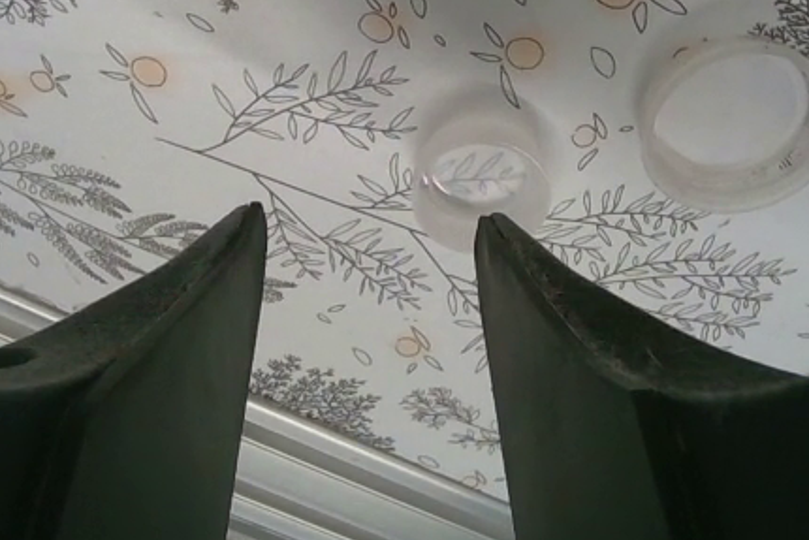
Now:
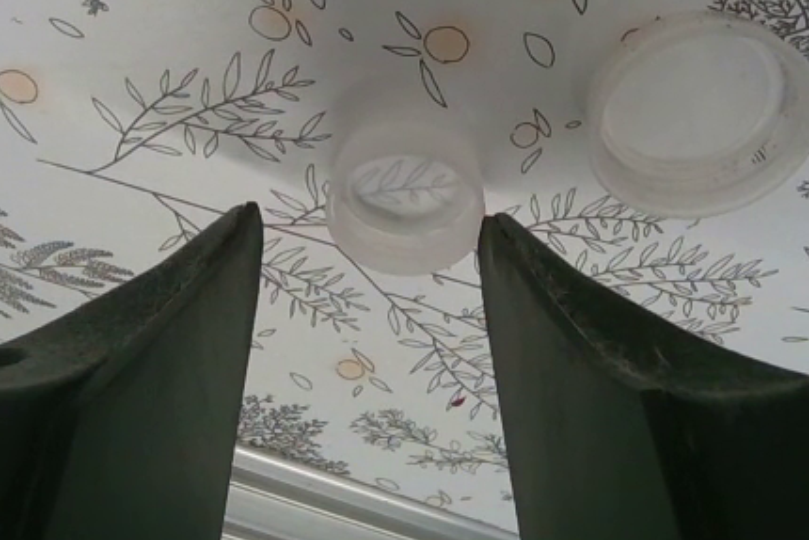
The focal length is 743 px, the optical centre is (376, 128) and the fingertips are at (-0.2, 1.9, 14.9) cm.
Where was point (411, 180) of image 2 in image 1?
[482, 172]
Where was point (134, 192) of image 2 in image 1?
[237, 172]
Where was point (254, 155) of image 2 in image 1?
[347, 142]
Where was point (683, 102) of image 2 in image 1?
[724, 112]
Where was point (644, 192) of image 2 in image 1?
[684, 192]
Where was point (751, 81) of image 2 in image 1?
[781, 98]
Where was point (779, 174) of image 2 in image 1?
[802, 180]
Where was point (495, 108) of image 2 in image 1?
[561, 111]
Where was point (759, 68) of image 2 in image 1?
[788, 86]
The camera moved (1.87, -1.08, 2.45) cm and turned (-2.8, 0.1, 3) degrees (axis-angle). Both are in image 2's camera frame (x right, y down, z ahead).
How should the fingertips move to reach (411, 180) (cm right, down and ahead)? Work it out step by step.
Same point in image 1: (482, 172)
Lens distortion: small
With the camera's turn undone = (482, 172) rotated by (2.8, -0.1, -3) degrees = (482, 130)
Shift in x = 482 − 411 = 71 px
Pixels from centre = 482 − 376 = 106 px
Depth = (focal length × move right − pixels from centre × move ahead) ÷ shift = (743 × 1.87 − 106 × 2.45) ÷ 71 = (1389.41 − 259.7) ÷ 71 = 1129.71 ÷ 71 = 15.9 cm
Right of the camera = (x − centre x) × depth ÷ focal length = (411 − 376) × 15.9 ÷ 743 = 0.7 cm
Down from the camera = (y − centre y) × depth ÷ focal length = (180 − 128) × 15.9 ÷ 743 = 1.1 cm
Offset = (right, down, depth) − fingertips = (0.7, 1.1, 15.9) − (-0.2, 1.9, 14.9) = (0.9, -0.8, 1.0) cm
Between the fingers? maybe
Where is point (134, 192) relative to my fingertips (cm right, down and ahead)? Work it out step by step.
Same point in image 1: (237, 172)
Lens distortion: small
With the camera's turn undone = (237, 172) rotated by (2.8, -0.1, -3) degrees = (237, 143)
Shift in x = 237 − 134 = 103 px
Pixels from centre = 237 − 376 = -139 px
Depth = (focal length × move right − pixels from centre × move ahead) ÷ shift = (743 × 1.87 − (-139) × 2.45) ÷ 103 = (1389.41 − (-340.55)) ÷ 103 = 1729.96 ÷ 103 = 16.8 cm
Right of the camera = (x − centre x) × depth ÷ focal length = (134 − 376) × 16.8 ÷ 743 = -5.5 cm
Down from the camera = (y − centre y) × depth ÷ focal length = (192 − 128) × 16.8 ÷ 743 = 1.4 cm
Offset = (right, down, depth) − fingertips = (-5.5, 1.4, 16.8) − (-0.2, 1.9, 14.9) = (-5.3, -0.5, 1.9) cm
Between the fingers? no
